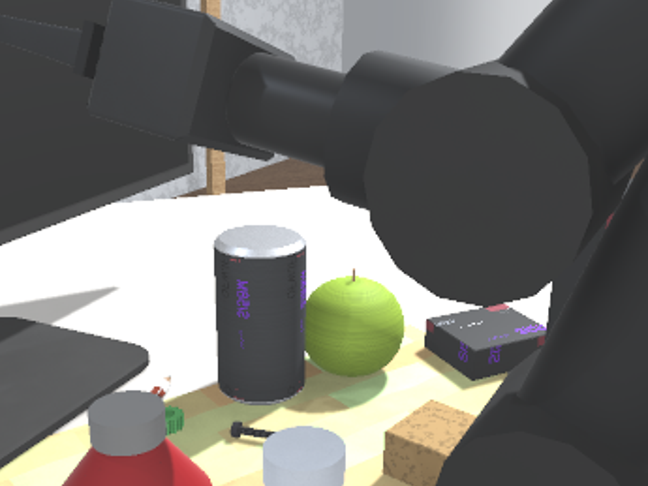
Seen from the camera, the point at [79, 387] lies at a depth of 63 centimeters.
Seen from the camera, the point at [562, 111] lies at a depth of 29 centimeters.
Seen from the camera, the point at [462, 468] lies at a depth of 34 centimeters.
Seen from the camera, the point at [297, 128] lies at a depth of 37 centimeters.
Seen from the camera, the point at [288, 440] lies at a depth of 31 centimeters.
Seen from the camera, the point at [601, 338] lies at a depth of 32 centimeters.
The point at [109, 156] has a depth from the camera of 73 centimeters.
